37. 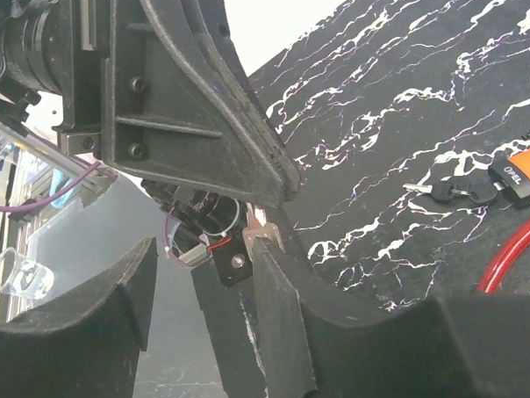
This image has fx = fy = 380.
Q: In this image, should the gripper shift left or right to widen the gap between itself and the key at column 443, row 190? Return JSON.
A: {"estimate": "left"}
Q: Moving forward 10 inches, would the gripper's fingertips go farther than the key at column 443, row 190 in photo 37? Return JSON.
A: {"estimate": true}
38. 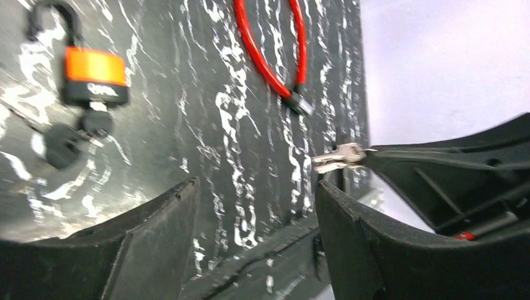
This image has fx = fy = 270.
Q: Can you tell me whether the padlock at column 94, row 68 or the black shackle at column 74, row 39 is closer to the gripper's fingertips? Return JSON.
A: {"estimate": "padlock"}
